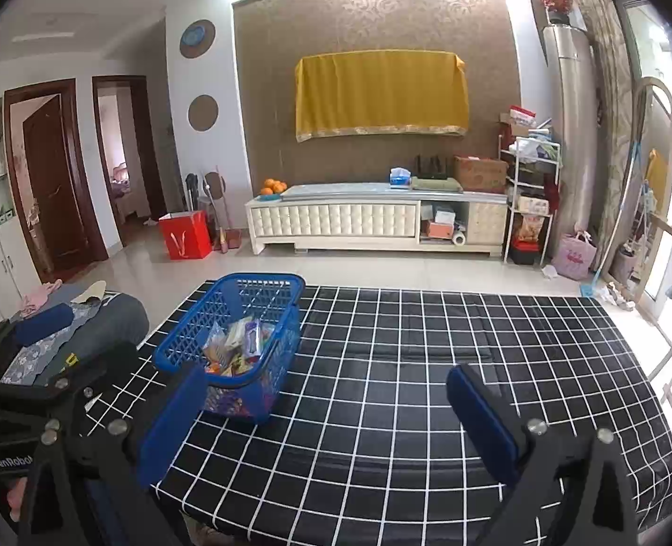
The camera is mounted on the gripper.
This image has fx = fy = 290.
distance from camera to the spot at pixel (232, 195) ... 2.2m
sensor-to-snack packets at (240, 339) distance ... 0.5m
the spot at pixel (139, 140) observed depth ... 2.8m
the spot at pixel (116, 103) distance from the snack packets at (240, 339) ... 4.5m
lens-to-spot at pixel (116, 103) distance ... 2.7m
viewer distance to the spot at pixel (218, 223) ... 2.2m
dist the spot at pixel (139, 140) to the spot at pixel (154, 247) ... 1.7m
